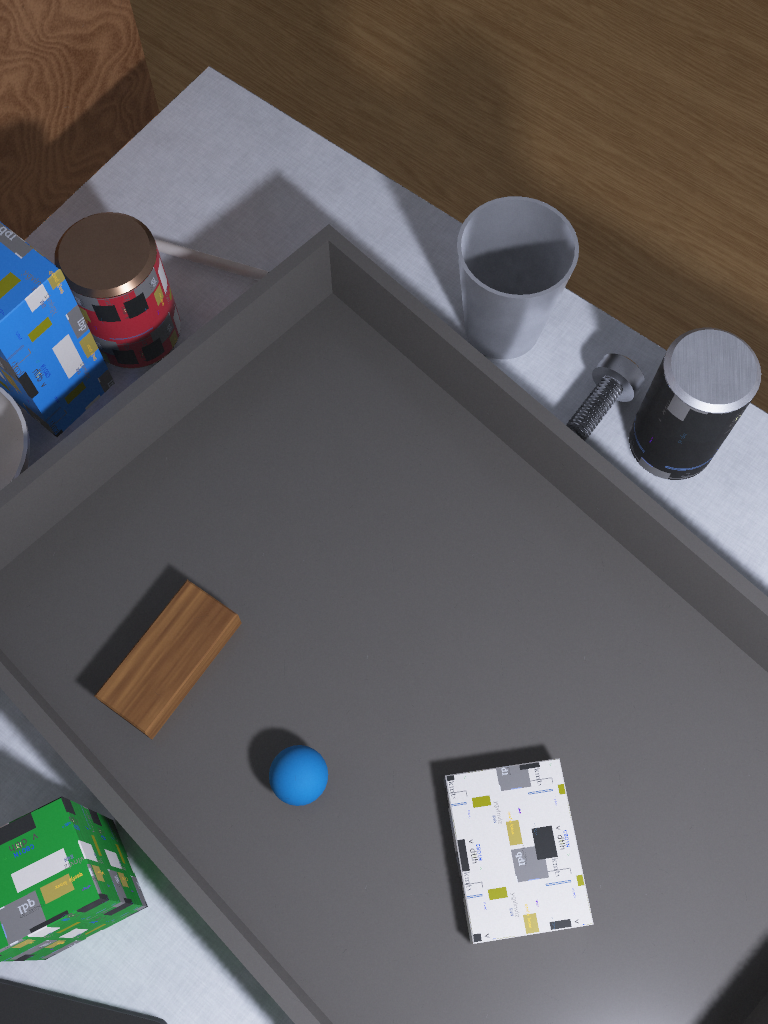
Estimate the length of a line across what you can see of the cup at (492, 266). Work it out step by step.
Physical span ≈ 8.3 cm
Endpoints: (457, 249), (557, 300)
Apparent span = √((557 - 457)² + (300 - 249)²) = 112 px
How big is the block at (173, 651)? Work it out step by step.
Physical span ≈ 10.2 cm
Endpoints: (123, 717), (214, 598)
Apparent span = √((214 - 123)² + (717 - 598)²) = 150 px
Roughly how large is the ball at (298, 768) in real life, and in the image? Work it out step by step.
Physical span ≈ 3.9 cm
Endpoints: (298, 745), (298, 805)
Apparent span = 805 - 745 = 60 px
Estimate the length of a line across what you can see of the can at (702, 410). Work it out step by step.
Physical span ≈ 6.4 cm
Endpoints: (654, 378), (730, 429)
Apparent span = √((730 - 654)² + (429 - 378)²) = 92 px
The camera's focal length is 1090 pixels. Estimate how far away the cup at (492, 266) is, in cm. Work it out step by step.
Distance from the camera = focal length × physical span / apparent span = 1090 × 8.3 / 112 = 80.8 cm
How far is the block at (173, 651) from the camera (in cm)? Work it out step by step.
Distance from the camera = focal length × physical span / apparent span = 1090 × 10.2 / 150 = 74.1 cm
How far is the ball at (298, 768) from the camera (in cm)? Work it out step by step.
Distance from the camera = focal length × physical span / apparent span = 1090 × 3.9 / 60 = 70.8 cm
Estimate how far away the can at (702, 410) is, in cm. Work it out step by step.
Distance from the camera = focal length × physical span / apparent span = 1090 × 6.4 / 92 = 75.8 cm
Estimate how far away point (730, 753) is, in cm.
75.8
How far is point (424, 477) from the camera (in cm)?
83.6
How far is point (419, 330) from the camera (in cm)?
82.0
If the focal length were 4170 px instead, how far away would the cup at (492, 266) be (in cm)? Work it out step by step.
Distance from the camera = focal length × physical span / apparent span = 4170 × 8.3 / 112 = 309.0 cm
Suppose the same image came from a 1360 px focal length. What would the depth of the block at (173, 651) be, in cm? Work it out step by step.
Distance from the camera = focal length × physical span / apparent span = 1360 × 10.2 / 150 = 92.5 cm
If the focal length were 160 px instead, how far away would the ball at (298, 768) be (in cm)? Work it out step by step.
Distance from the camera = focal length × physical span / apparent span = 160 × 3.9 / 60 = 10.4 cm
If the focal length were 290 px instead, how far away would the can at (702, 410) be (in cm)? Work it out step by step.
Distance from the camera = focal length × physical span / apparent span = 290 × 6.4 / 92 = 20.2 cm
